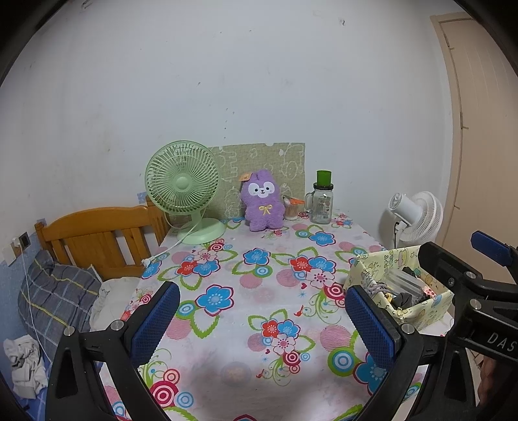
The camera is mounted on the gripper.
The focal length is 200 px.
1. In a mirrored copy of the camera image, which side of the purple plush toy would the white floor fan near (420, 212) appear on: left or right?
Left
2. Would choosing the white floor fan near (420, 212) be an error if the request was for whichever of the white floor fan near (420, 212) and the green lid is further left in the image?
Yes
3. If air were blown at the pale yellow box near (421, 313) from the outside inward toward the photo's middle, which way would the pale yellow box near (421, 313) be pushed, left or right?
Left
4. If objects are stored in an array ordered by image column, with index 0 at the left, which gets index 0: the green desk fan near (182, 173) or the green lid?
The green desk fan
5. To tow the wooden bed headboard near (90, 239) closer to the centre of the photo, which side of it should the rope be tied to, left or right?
Right
